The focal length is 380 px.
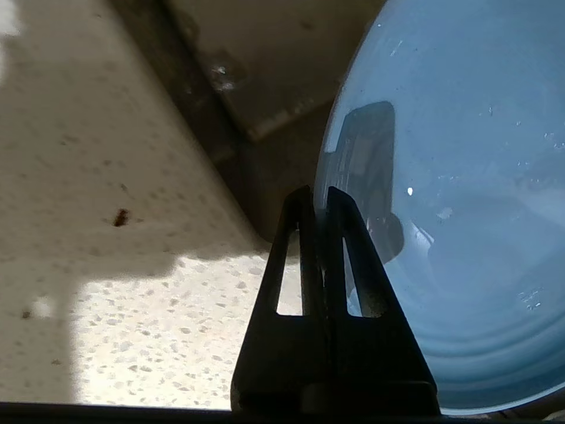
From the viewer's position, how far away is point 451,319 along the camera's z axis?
0.581 feet

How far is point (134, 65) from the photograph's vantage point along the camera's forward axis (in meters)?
0.134

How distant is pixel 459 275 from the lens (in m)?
0.175

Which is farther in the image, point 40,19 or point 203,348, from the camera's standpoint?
point 203,348

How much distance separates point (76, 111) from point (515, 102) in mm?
169

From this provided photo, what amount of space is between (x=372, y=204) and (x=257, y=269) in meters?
0.057

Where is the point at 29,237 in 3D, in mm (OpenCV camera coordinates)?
(-98, 10, 145)

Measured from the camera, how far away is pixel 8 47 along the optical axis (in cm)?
12.3

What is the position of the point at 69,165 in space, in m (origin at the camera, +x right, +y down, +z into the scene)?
(-0.079, -0.017, 0.140)

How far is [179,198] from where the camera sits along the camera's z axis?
15.2cm

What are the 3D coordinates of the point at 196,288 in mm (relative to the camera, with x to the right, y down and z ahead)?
(-37, 33, 164)

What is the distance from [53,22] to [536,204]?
20.8cm

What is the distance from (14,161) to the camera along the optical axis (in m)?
0.134

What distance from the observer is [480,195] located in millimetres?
166

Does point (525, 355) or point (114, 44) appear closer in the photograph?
point (114, 44)

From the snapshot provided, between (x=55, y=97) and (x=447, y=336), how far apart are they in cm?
19.0

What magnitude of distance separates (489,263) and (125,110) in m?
0.171

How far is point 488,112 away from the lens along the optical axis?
0.500ft

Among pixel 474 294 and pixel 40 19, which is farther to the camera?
pixel 474 294

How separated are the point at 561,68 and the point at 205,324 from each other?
18.5 centimetres

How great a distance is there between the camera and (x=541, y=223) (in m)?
0.180
